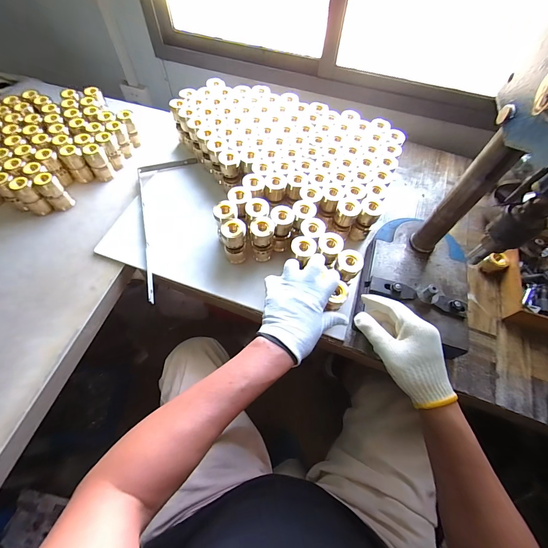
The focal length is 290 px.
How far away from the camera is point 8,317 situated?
1.580 feet

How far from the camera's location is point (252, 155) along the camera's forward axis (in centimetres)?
57.3

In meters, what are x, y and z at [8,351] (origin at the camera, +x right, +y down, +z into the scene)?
(-0.426, 0.125, 0.458)

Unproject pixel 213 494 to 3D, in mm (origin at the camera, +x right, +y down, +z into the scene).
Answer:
(-98, 357, 462)

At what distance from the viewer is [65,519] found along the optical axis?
0.839 feet

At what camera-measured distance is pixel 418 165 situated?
706mm

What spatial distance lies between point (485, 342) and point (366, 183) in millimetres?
364

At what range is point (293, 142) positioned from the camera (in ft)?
1.951

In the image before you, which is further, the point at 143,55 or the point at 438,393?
the point at 143,55

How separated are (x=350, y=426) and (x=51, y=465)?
100.6cm

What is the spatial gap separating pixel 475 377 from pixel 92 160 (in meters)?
0.850

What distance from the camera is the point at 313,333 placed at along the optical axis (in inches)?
16.05

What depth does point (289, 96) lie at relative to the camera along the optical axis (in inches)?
26.19

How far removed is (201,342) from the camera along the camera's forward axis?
638 mm

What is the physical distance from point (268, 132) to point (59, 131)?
1.508 ft

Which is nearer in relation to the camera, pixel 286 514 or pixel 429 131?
pixel 286 514

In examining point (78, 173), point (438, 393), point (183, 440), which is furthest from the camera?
point (78, 173)

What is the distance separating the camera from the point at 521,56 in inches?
19.54

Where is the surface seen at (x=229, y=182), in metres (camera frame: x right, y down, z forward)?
(-0.095, -0.194, 0.607)

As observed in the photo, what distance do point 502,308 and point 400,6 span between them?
0.744m

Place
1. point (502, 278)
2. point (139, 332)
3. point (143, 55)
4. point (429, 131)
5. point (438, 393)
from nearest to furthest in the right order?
point (438, 393), point (502, 278), point (429, 131), point (143, 55), point (139, 332)

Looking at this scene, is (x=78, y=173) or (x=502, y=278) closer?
(x=502, y=278)

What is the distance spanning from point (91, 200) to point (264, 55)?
0.554 meters
